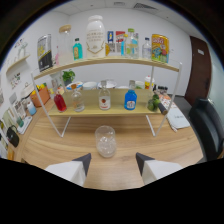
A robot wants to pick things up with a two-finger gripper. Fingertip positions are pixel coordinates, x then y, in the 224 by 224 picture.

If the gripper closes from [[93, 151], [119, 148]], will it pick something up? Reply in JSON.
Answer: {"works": false, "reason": "slips"}

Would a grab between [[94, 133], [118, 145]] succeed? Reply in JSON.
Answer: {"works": true}

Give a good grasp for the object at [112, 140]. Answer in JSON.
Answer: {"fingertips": [[92, 140], [118, 137]]}

